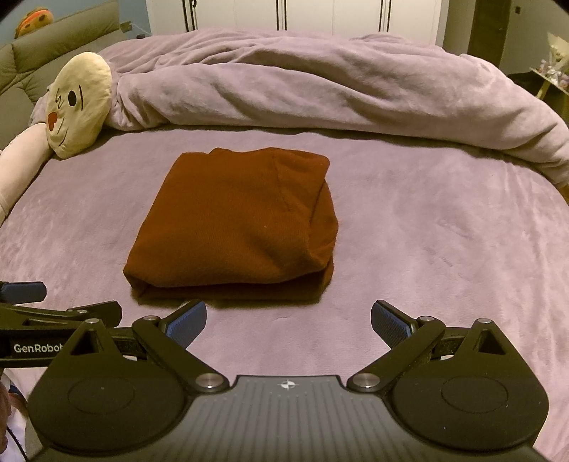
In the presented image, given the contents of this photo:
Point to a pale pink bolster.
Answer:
(21, 156)

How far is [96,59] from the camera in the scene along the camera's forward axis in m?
0.397

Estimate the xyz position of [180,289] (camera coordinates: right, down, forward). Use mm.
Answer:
(-121, 54, 277)

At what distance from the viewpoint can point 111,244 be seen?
332 mm

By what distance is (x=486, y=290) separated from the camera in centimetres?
24.9

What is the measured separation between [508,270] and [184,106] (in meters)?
0.652

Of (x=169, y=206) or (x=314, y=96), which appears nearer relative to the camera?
(x=169, y=206)

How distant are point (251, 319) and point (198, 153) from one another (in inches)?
11.58

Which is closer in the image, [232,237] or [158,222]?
[232,237]

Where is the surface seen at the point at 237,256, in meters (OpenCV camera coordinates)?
(-0.048, 0.014, 0.245)

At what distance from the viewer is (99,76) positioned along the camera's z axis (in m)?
0.412

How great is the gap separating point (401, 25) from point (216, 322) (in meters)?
2.254

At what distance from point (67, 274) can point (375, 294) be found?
0.425 metres

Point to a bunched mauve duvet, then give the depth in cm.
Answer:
(320, 89), 44.2 cm

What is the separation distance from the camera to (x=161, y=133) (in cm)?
52.4

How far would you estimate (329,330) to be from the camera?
245mm

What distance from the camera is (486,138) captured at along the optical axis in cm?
40.7

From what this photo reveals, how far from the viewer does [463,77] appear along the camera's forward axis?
0.356 m
